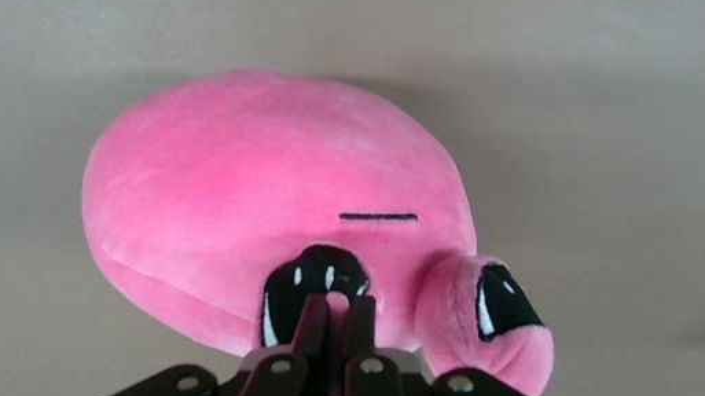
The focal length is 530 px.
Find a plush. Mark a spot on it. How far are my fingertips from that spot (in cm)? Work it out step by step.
Where the fingertips would meet: at (339, 346), depth ≈ 16.4 cm
Plush: at (245, 193), depth ≈ 19.6 cm
Ahead = object depth - fingertip depth = 19.6 - 16.4 = 3.2 cm
Right of the fingertips ≈ -3.7 cm
Down from the fingertips ≈ -4.4 cm
Distance = √(ahead² + right² + down²) = √(3.2² + (-3.7)² + (-4.4)²) = 6.6 cm
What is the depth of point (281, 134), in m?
0.210
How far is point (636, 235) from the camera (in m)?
0.430
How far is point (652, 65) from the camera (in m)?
0.404
